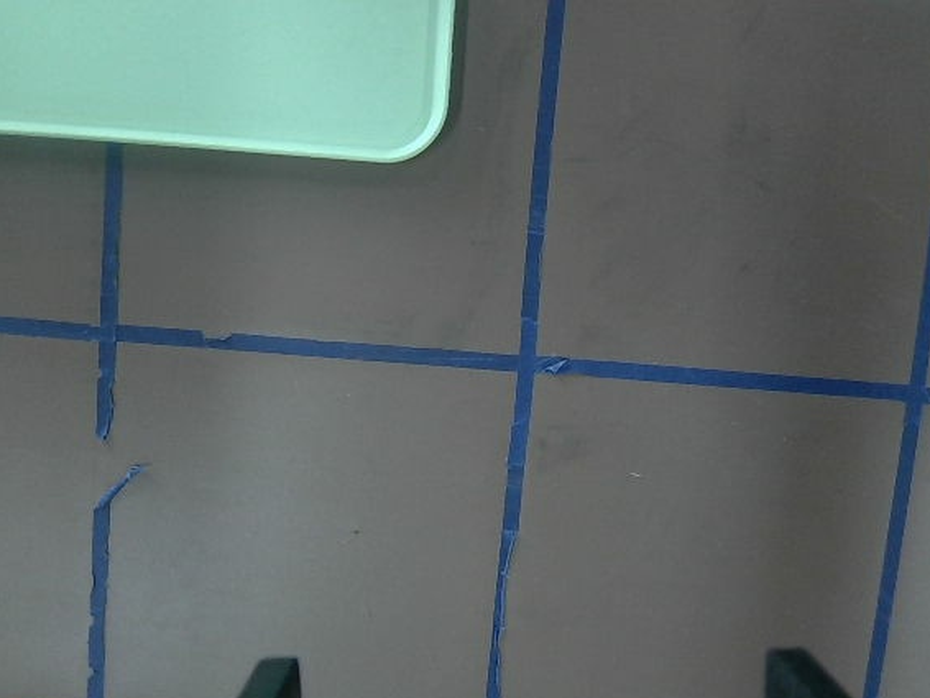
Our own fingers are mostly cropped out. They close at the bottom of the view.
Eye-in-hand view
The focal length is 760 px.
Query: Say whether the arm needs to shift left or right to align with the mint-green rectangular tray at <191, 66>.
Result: left
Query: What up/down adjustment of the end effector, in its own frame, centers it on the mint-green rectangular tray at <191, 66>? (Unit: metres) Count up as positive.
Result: 0.212
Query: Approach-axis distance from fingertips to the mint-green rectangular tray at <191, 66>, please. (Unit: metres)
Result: 0.282
